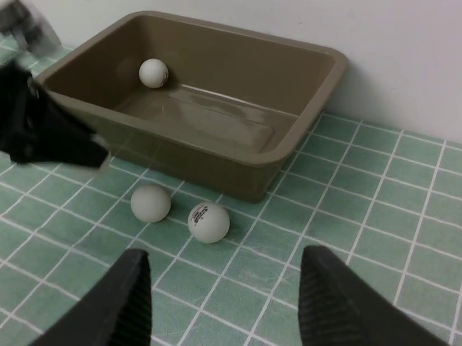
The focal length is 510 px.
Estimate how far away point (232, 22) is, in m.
0.65
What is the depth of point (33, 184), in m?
0.58
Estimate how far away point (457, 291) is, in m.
0.45
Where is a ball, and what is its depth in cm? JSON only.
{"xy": [208, 221], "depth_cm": 47.6}
